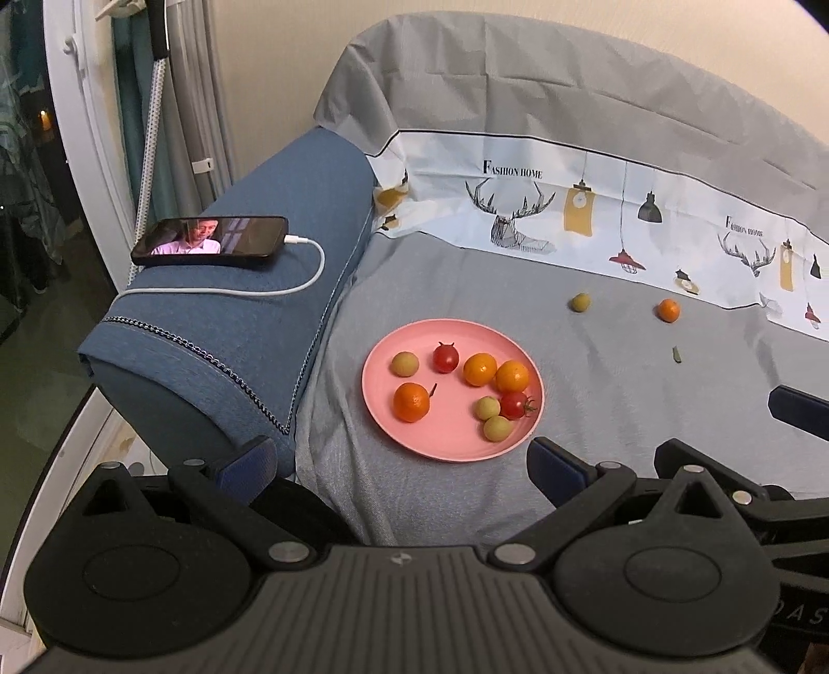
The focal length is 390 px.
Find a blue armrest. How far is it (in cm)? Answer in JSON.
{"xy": [194, 370], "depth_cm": 25.1}
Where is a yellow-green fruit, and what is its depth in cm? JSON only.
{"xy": [404, 363], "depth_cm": 42.7}
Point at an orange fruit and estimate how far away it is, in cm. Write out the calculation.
Position in the image: (479, 370)
Edge pixels: (463, 369), (496, 369)
Span in the image = 496 - 463 = 33 px
Real span ≈ 3.7 cm
Depth = focal length × real span / span in the image = 390 × 3.7 / 33 = 43.7 cm
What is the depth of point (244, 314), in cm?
30.4
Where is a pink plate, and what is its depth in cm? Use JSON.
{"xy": [447, 434], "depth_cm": 38.3}
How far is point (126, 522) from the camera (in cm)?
5.7
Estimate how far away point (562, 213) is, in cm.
70.4
